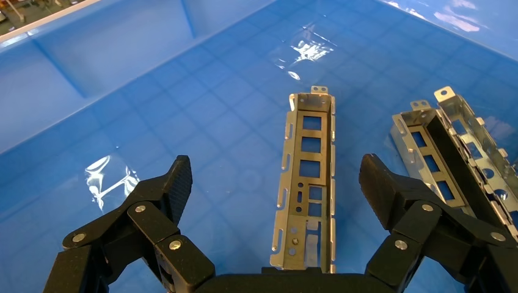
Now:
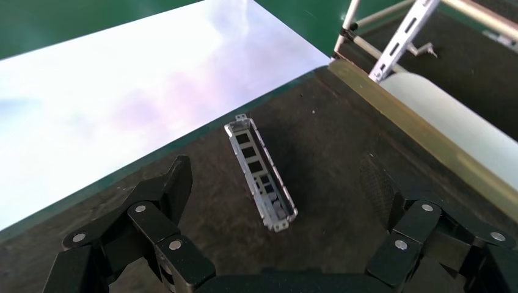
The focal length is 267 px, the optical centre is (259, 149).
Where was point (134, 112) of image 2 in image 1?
out of view
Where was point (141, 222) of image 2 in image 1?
on the gripper
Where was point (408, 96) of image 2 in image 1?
out of view
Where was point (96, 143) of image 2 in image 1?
out of view
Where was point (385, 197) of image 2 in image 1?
on the gripper
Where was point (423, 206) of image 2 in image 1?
on the gripper
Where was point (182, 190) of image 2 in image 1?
on the gripper
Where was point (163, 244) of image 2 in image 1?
on the gripper
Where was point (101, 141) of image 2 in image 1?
out of view
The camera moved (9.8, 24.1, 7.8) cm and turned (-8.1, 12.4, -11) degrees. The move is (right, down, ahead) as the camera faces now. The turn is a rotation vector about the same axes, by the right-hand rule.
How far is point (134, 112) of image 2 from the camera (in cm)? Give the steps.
Match in image 1: out of view, so can't triangulate
Depth ≈ 35.2 cm
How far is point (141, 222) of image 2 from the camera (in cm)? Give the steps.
Match in image 1: it moves with the camera, so can't triangulate
Depth ≈ 9.6 cm
